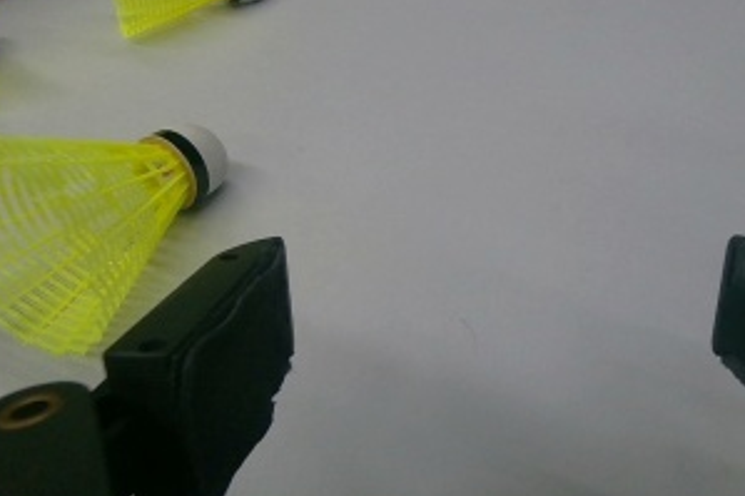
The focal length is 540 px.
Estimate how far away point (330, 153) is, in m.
0.211
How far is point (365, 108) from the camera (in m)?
0.233
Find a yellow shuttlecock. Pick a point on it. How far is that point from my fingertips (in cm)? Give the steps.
Where the fingertips would meet: pixel (497, 260), depth ≈ 11.2 cm
Yellow shuttlecock: pixel (58, 248), depth ≈ 17.0 cm
Ahead = object depth - fingertip depth = 17.0 - 11.2 = 5.8 cm
Right of the fingertips ≈ -13.5 cm
Down from the fingertips ≈ 0.0 cm
Straight-line distance = √(ahead² + right² + down²) = √(5.8² + (-13.5)² + 0.0²) = 14.7 cm
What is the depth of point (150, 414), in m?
0.062
